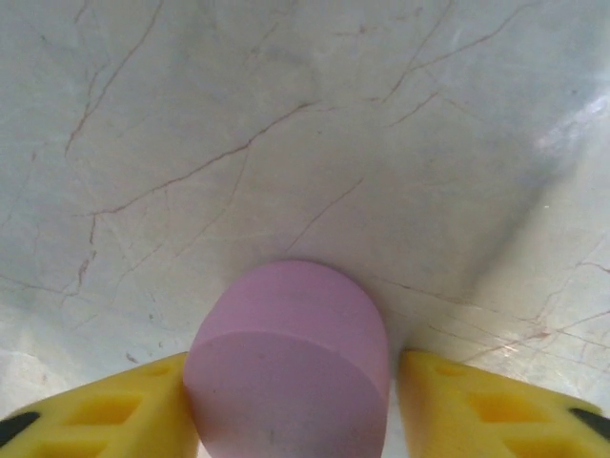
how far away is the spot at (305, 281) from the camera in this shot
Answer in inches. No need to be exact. Approximately 3in.
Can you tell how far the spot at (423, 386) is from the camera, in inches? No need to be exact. The camera is 3in from the spot at (423, 386).
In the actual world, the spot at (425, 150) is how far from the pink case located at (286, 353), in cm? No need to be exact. It comes to 4cm.
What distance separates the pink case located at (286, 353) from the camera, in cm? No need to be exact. The camera is 6cm from the pink case located at (286, 353).
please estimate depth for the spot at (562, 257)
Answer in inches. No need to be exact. Maybe 3in.
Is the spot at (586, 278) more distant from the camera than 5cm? yep
